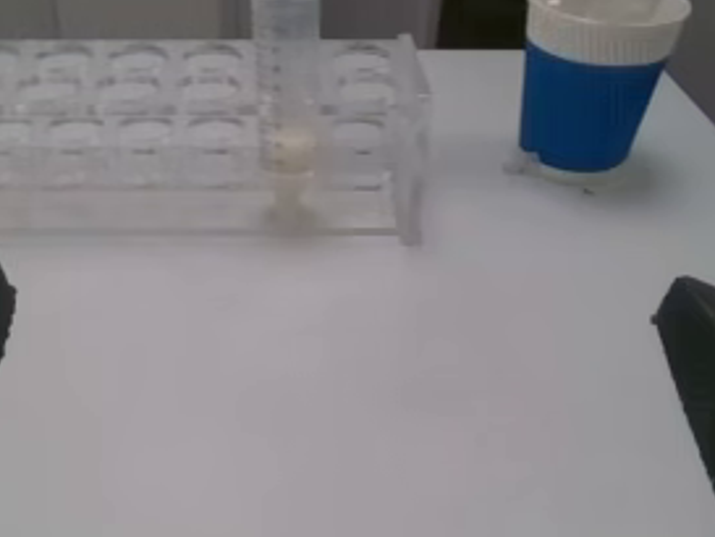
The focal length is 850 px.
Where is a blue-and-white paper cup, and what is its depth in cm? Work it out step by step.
Position in the image: (593, 58)
Opposite edges: (525, 74), (656, 81)
Size in the image = √((656 − 525)² + (81 − 74)²) = 131 px
Physical size ≈ 6.3 cm
Distance from the camera = focal length × physical size ÷ size in the image = 850 × 6.3 ÷ 131 = 40.9 cm
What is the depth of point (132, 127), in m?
0.394
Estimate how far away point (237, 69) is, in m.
0.418
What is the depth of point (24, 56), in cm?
42.6
